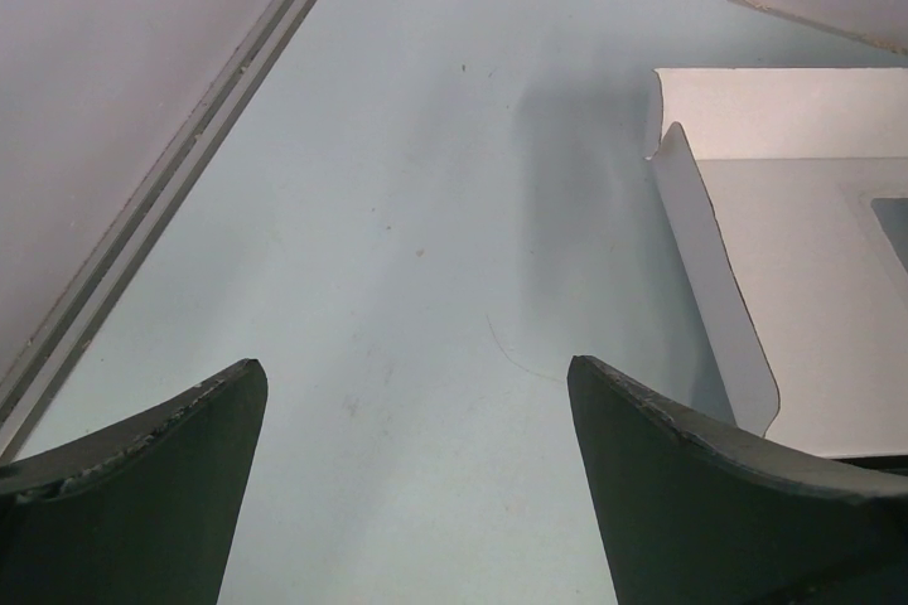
1. To hold on to the metal frame rail near (135, 241) with a single half-width crop, which side should I cut away, right or left? Return JSON.
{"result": "right"}
2. If a robot asked for the leftmost of the box lid near (816, 265) and the metal frame rail near (135, 241) picked the box lid near (816, 265), did it make a mistake? Return JSON.
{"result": "yes"}
3. With the camera held level facing north, which way from centre lies the box lid near (816, 265), west or east? Return JSON.
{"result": "east"}
